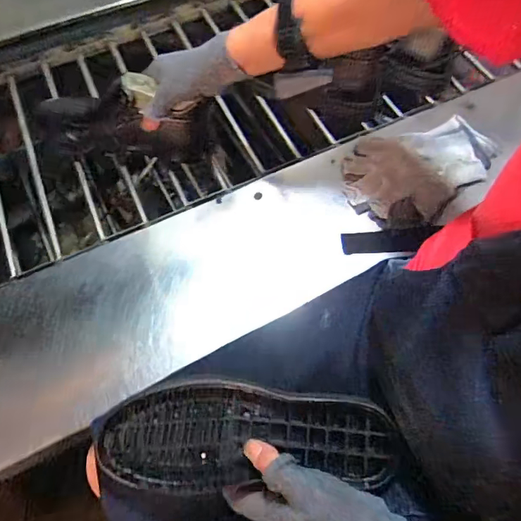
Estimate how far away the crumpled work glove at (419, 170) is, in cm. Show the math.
Opposite edges: (344, 193), (497, 152)
True span ≈ 23.2 cm
Apparent span = √((497 − 344)² + (193 − 152)²) = 158 px
Focal length ≈ 450 px
Depth = focal length × true span ÷ apparent span = 450 × 23.2 ÷ 158 = 66.1 cm
